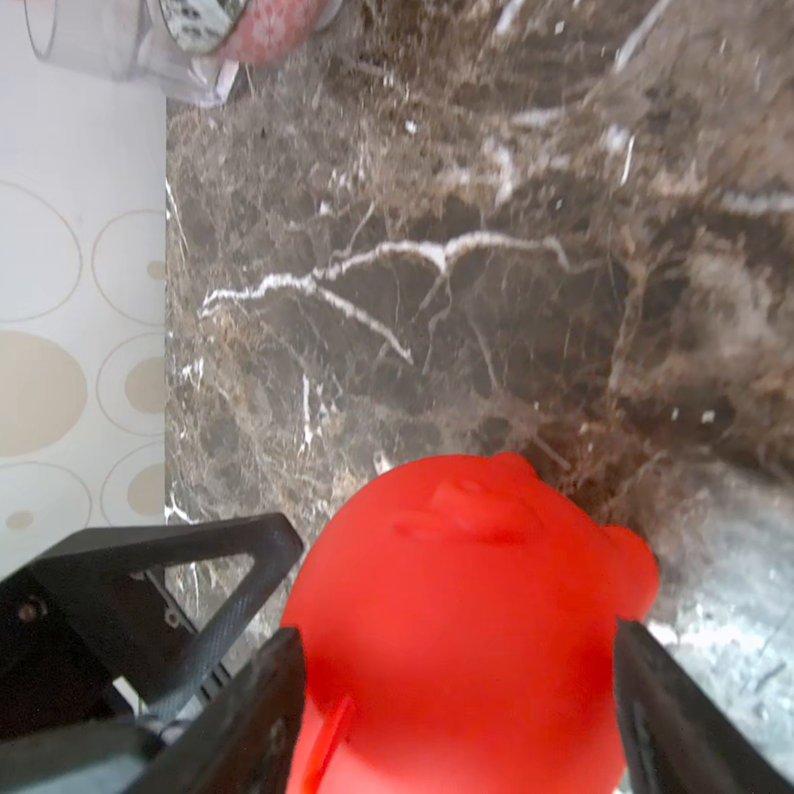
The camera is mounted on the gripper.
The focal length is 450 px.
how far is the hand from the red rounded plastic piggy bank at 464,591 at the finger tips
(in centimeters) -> about 1.2 cm
